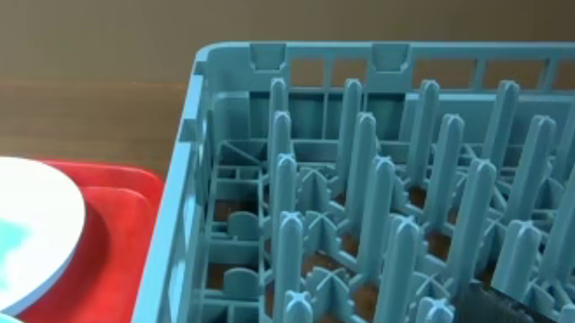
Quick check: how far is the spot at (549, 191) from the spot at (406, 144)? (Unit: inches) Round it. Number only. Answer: 4
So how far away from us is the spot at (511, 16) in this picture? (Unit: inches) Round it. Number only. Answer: 24
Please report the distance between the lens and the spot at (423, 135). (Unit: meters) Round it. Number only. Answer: 0.44
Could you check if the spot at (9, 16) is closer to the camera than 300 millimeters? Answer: No
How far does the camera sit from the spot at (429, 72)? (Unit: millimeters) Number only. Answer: 468
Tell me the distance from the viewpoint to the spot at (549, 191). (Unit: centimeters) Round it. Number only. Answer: 42
